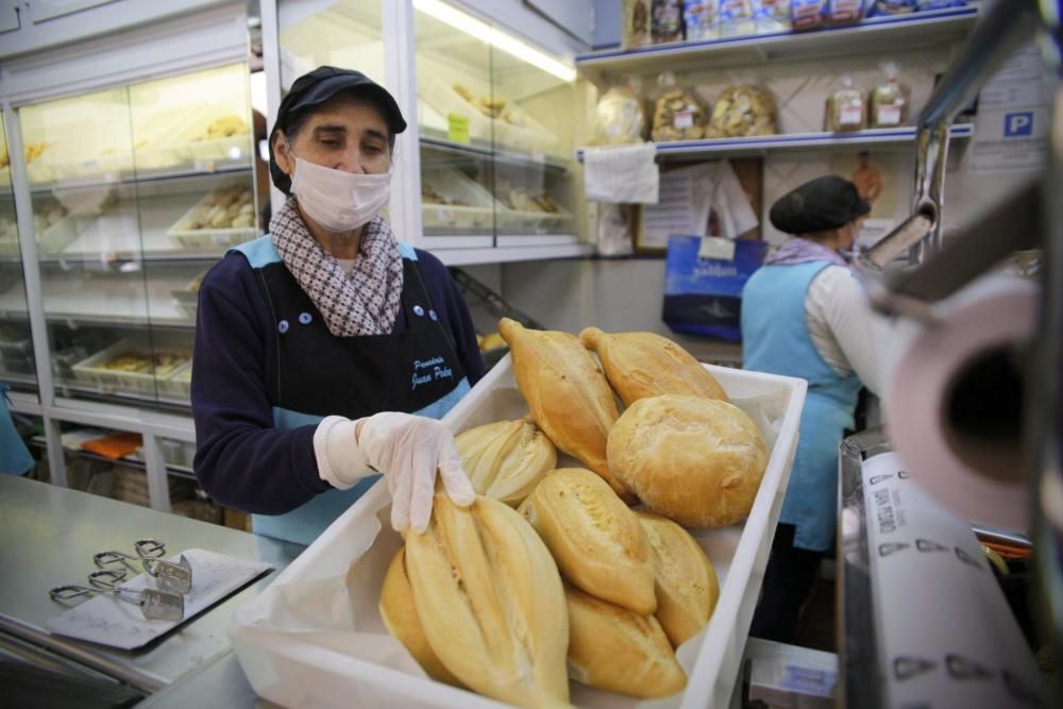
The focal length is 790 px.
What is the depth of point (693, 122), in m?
2.757
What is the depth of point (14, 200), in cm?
291.7
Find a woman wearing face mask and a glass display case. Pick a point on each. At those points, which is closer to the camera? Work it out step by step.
Woman wearing face mask: pixel (328, 335), depth ~ 128.6 cm
Glass display case: pixel (137, 223), depth ~ 294.7 cm
Depths: 128.6 < 294.7
Closer: woman wearing face mask
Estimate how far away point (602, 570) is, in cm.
67.5
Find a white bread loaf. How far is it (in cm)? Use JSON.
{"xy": [689, 458], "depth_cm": 78.0}
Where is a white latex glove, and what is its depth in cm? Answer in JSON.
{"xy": [394, 460], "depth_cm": 80.9}
